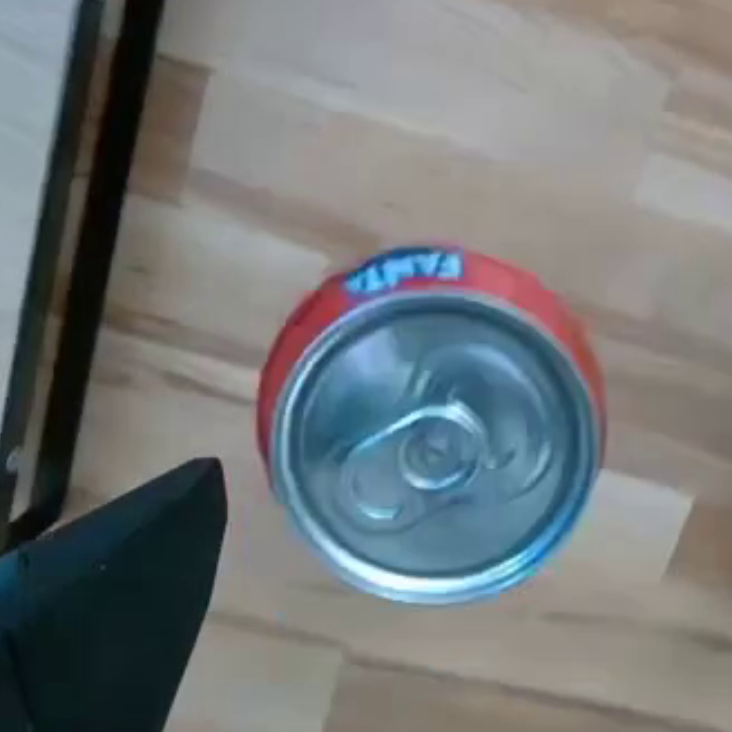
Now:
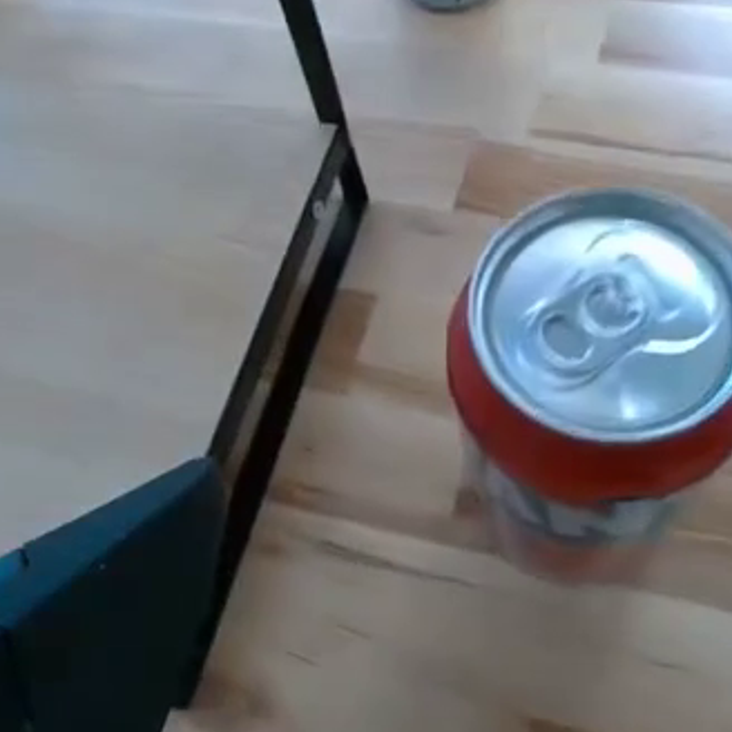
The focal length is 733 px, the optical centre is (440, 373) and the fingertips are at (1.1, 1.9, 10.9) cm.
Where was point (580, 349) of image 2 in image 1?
[396, 488]
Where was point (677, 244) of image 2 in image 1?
[519, 361]
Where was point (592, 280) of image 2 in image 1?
[415, 424]
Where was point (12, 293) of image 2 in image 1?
out of view
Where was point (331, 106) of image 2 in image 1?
out of view
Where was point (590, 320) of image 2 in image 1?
[410, 467]
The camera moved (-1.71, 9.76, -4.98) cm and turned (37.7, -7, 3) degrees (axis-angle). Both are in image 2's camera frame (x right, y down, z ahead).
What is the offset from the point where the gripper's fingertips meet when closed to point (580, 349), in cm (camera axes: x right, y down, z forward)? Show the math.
Same point in image 1: (396, 488)
Lens distortion: small
Corrected for the turn = (396, 488) rotated by (-37.7, 7, -3) degrees = (516, 1150)
Parallax in y = 1150 - 349 = 801 px
Pixels from centre = 1150 - 373 = 777 px
Depth = (focal length · move down - pixels from centre · move ahead) / parallax = (733 · 9.76 - 777 · (-4.98)) / 801 = (7154.08 - (-3869.46)) / 801 = 11023.54 / 801 = 13.8 cm
Right of the camera = (x - centre x) · depth / focal length = (580 - 440) · 13.8 / 733 = 2.6 cm
Down from the camera = (y - centre y) · depth / focal length = (349 - 373) · 13.8 / 733 = -0.5 cm
From the fingertips = (right, down, depth) - fingertips = (2.6, -0.5, 13.8) - (1.1, 1.9, 10.9) = (1.5, -2.4, 2.9) cm
Would the fingertips close on that exact spot? no
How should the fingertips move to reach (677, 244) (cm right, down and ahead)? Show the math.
Same point in image 1: (519, 361)
Lens distortion: small
Corrected for the turn = (519, 361) rotated by (-37.7, 7, -3) degrees = (661, 919)
Parallax in y = 919 - 244 = 675 px
Pixels from centre = 919 - 373 = 546 px
Depth = (focal length · move down - pixels from centre · move ahead) / parallax = (733 · 9.76 - 546 · (-4.98)) / 675 = (7154.08 - (-2719.08)) / 675 = 9873.16 / 675 = 14.6 cm
Right of the camera = (x - centre x) · depth / focal length = (677 - 440) · 14.6 / 733 = 4.7 cm
Down from the camera = (y - centre y) · depth / focal length = (244 - 373) · 14.6 / 733 = -2.6 cm
From the fingertips = (right, down, depth) - fingertips = (4.7, -2.6, 14.6) - (1.1, 1.9, 10.9) = (3.6, -4.5, 3.7) cm
Would the fingertips close on that exact spot? no
